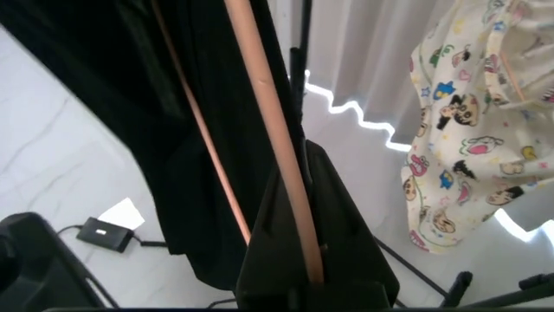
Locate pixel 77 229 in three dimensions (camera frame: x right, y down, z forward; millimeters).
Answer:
(-838, 307, 1171)

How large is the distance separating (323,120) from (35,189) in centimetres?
141.4

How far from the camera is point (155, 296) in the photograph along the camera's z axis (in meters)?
1.03

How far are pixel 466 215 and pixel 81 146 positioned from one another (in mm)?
1578

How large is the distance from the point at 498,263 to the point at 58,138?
204.5 cm

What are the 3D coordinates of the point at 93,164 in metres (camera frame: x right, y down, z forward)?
(-0.863, 0.033, 1.312)

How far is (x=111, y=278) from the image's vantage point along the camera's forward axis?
3.516ft

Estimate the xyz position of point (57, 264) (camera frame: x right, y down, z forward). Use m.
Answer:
(-0.289, 0.144, 0.366)

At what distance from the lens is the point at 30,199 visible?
4.160 feet

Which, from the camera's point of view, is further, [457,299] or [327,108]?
[327,108]

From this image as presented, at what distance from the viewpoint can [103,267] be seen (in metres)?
1.09

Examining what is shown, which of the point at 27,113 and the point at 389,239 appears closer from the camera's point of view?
the point at 389,239

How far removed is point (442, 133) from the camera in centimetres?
48.0

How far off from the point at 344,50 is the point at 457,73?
2.323 feet

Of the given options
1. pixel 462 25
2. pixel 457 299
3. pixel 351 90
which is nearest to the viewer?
pixel 462 25

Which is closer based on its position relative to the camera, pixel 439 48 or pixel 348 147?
pixel 439 48

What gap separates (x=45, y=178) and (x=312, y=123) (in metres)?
1.32

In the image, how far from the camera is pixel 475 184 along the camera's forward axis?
411mm

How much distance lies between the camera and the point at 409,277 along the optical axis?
3.374 ft

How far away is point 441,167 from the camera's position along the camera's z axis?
1.808 feet

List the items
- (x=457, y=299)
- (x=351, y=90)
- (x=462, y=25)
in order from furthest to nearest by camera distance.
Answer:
(x=351, y=90), (x=457, y=299), (x=462, y=25)

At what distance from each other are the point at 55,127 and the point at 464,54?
1.78 m

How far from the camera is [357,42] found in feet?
3.52
